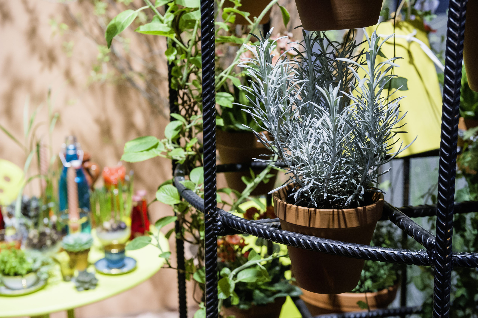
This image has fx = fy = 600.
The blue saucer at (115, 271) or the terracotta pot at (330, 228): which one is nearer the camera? The terracotta pot is closer to the camera.
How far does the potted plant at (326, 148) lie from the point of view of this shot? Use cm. Estimated at 72 cm.
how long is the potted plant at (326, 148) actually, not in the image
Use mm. My estimate is 310 mm.
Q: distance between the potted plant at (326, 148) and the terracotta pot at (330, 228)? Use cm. I get 10 cm.
